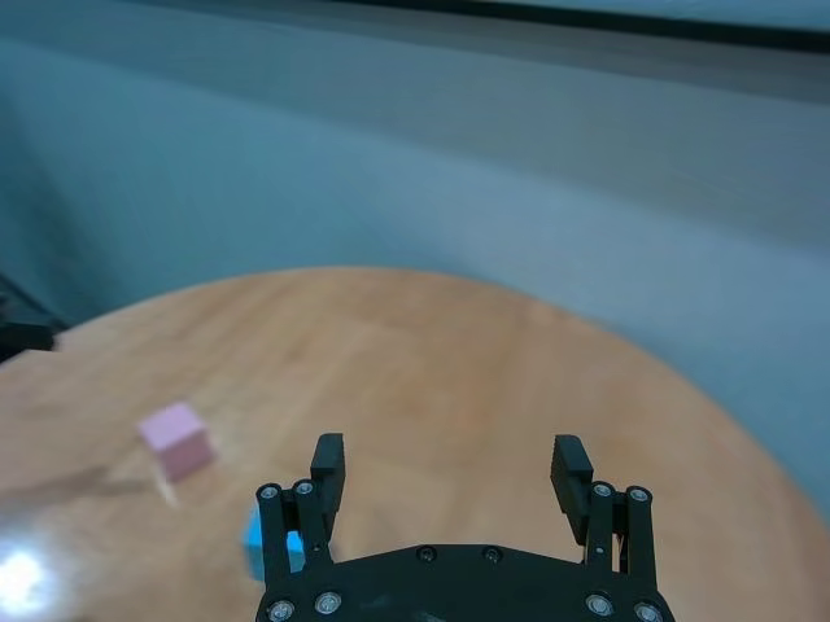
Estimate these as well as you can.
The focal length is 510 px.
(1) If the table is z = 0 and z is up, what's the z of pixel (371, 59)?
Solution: Approx. 19.1 cm
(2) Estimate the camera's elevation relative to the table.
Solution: Approx. 27.0 cm
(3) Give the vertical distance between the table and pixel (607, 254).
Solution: Approx. 6.8 cm
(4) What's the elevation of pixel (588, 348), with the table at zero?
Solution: Approx. 0.0 cm
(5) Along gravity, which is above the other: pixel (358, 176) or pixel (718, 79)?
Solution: Pixel (718, 79)
